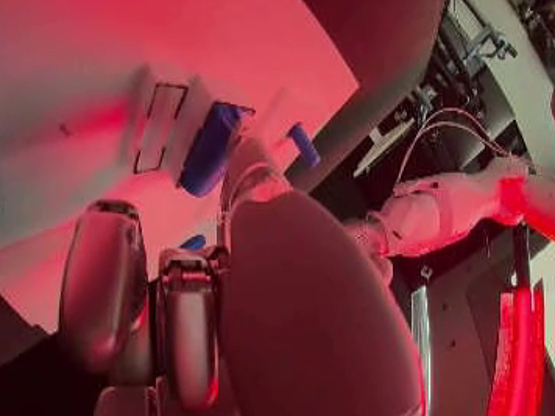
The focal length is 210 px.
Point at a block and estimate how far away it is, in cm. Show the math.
Location: (212, 145)
Opposite edges: (194, 195), (227, 103)
Apparent size = √((227 − 194)² + (195 − 103)²) = 98 px
Physical size ≈ 6.1 cm
Depth = focal length × physical size / apparent size = 210 × 6.1 / 98 = 13.1 cm
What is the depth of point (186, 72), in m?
0.102
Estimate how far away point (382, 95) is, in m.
0.365
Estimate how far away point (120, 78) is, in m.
0.078
